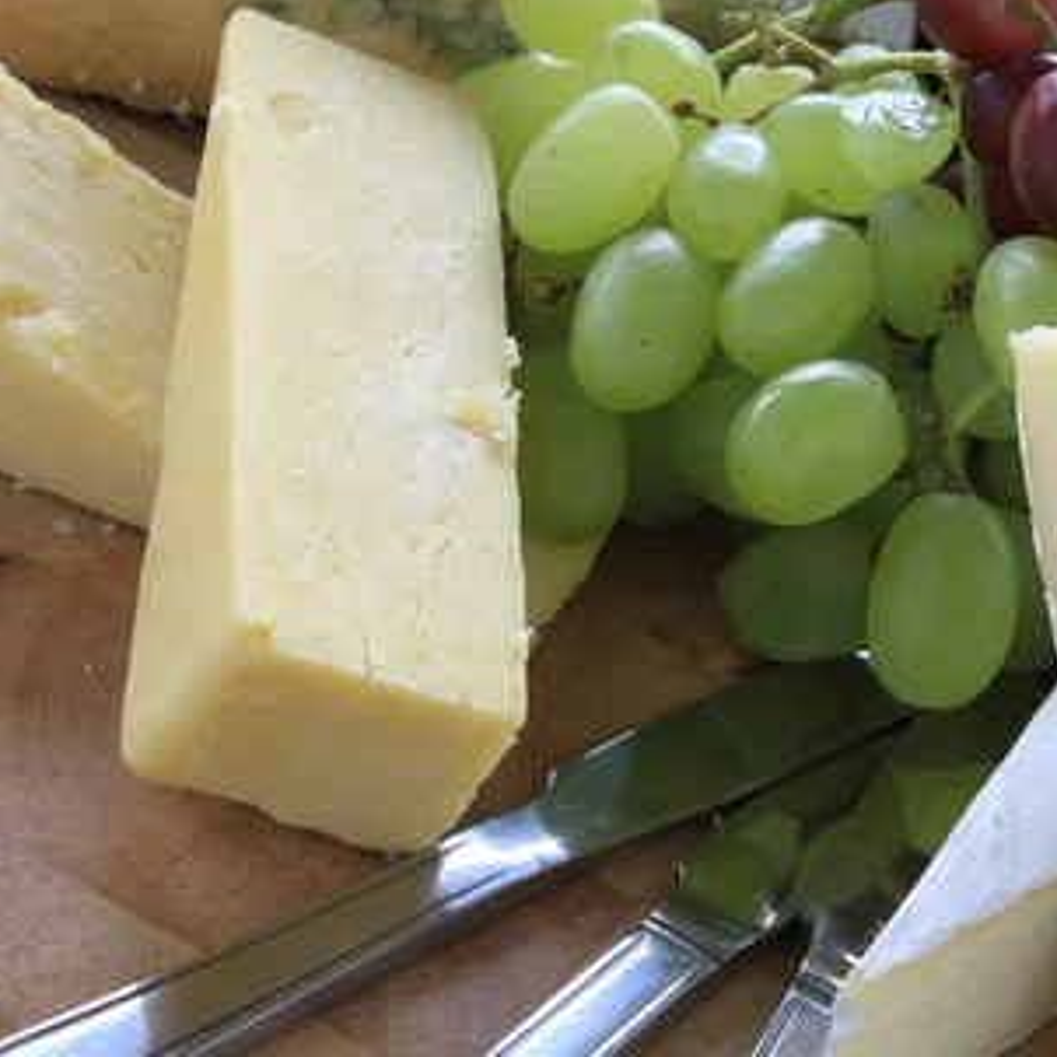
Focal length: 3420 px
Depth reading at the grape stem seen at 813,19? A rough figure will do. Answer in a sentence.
Looking through the camera, the grape stem seen at 813,19 is about 421 mm away.
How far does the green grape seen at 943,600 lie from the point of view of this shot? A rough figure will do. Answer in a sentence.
The green grape seen at 943,600 sits 376 mm from the camera.
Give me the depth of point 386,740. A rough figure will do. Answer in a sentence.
As far as I can tell, point 386,740 is 344 mm from the camera.
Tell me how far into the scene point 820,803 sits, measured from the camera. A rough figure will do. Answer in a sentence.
Point 820,803 sits 375 mm from the camera.
